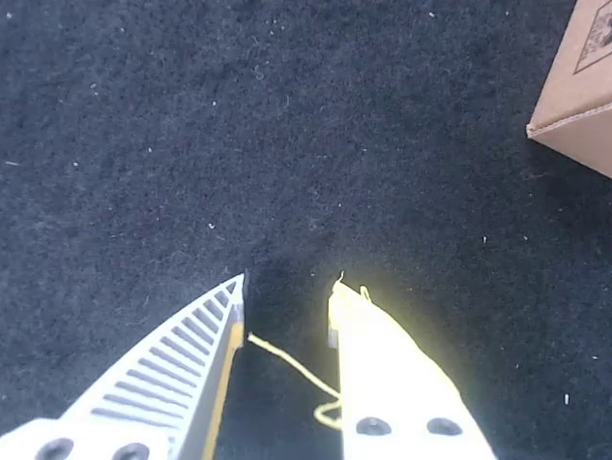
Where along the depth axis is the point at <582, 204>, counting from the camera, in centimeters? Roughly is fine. around 15 centimeters
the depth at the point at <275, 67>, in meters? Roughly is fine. around 0.14 meters
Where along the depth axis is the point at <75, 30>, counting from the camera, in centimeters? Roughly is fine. around 13 centimeters
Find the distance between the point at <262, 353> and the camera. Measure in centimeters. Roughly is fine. around 13 centimeters
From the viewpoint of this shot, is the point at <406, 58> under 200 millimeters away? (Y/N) Y
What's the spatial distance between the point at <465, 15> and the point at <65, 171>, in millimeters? around 137 millimeters
